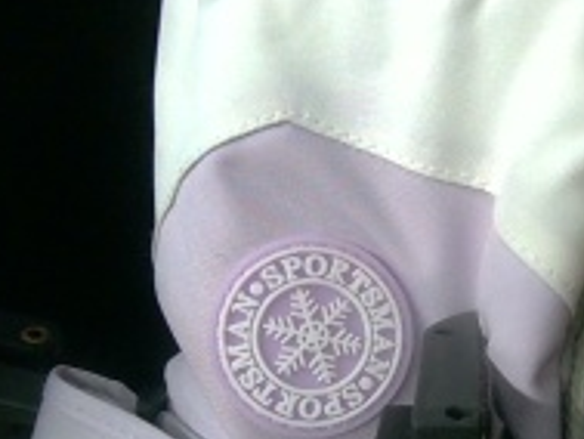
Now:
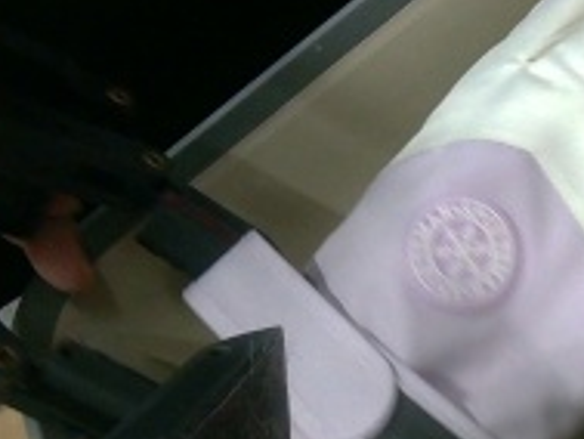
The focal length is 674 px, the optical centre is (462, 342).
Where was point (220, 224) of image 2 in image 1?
moved
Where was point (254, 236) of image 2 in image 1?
moved
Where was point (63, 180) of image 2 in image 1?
moved
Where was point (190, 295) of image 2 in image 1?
moved
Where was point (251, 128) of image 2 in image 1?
hidden
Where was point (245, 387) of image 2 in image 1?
on the gripper
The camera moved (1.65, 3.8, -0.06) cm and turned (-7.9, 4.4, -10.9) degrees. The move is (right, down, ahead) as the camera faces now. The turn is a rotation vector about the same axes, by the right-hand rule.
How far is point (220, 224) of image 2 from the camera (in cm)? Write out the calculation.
In image 1: it moved, so can't triangulate
Estimated depth ≈ 18.9 cm
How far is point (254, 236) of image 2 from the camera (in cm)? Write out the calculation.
In image 1: it moved, so can't triangulate
Estimated depth ≈ 18.5 cm
